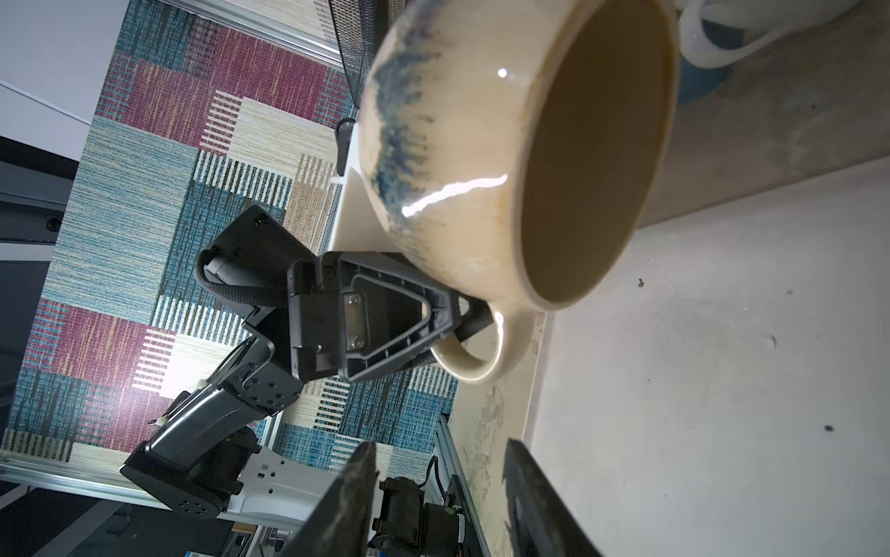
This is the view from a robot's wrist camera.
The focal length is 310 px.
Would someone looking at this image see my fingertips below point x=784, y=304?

Yep.

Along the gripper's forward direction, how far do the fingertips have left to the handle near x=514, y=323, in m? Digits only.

0.031

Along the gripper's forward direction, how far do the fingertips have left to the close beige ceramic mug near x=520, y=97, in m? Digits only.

0.009

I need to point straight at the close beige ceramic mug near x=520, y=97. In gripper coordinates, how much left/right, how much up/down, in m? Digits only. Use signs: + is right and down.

[0.017, -0.089]

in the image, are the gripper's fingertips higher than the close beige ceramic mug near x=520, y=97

Nope.

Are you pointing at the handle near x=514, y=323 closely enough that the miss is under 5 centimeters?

Yep.

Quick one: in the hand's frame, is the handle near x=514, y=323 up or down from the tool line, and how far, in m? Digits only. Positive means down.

-0.022

